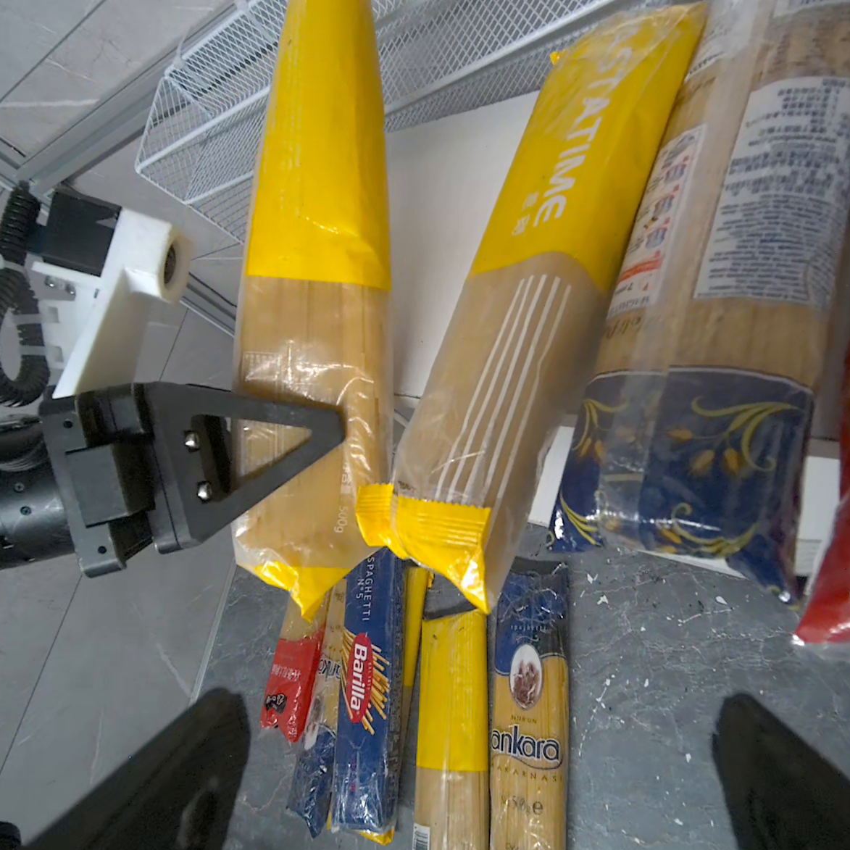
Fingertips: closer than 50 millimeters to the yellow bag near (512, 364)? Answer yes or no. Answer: No.
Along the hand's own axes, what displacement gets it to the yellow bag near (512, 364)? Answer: Right: 14 millimeters, up: 27 millimeters, forward: 113 millimeters.
